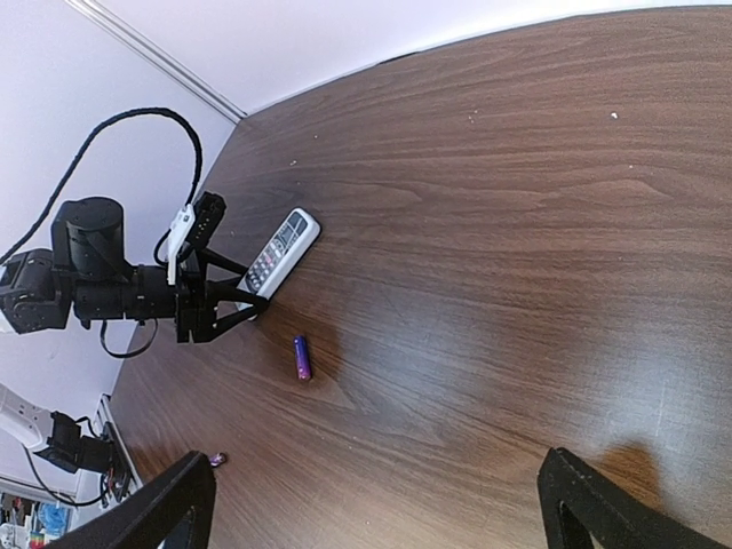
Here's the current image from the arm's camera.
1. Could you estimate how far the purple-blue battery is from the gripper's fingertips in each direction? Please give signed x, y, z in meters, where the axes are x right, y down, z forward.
(-0.065, 0.013, 0.254)
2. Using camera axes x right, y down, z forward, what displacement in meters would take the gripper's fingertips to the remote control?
(-0.083, -0.094, 0.319)
